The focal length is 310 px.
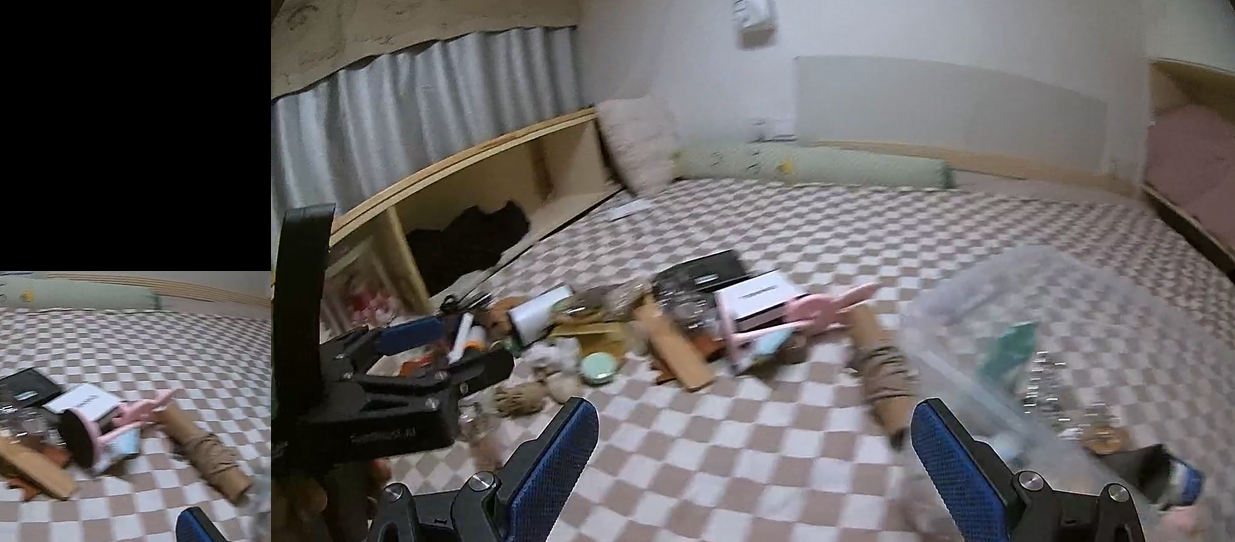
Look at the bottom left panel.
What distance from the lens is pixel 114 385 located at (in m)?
0.658

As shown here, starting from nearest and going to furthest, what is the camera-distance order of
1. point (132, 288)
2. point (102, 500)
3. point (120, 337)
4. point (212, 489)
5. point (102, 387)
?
point (102, 500) → point (212, 489) → point (102, 387) → point (120, 337) → point (132, 288)

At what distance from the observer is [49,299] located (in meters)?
1.039

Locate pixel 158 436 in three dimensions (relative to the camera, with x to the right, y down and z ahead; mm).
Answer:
(41, 53, 545)

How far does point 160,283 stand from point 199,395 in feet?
2.538

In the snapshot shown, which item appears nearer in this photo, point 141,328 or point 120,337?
point 120,337

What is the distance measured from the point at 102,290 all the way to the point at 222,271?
0.628 m

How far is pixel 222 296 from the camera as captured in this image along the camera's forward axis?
4.580 feet

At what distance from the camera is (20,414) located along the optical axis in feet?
1.439

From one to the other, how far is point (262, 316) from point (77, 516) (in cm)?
134.5

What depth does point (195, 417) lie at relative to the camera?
0.619 m

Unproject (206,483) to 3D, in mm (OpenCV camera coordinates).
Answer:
(117, 118, 464)

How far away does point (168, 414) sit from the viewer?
1.750 ft

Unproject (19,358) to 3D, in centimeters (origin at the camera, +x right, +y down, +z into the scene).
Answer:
(-28.5, -12.3, 71.4)

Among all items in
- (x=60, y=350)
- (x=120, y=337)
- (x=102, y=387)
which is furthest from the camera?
(x=120, y=337)

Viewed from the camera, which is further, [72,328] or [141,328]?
[141,328]

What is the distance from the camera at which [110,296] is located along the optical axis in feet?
3.646

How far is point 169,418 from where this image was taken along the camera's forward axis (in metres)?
0.529

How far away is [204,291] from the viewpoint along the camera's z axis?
1355mm

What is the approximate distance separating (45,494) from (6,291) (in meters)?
0.876

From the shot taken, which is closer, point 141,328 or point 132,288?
point 141,328

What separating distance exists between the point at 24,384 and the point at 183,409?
1.070 feet

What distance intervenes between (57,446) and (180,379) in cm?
38.8
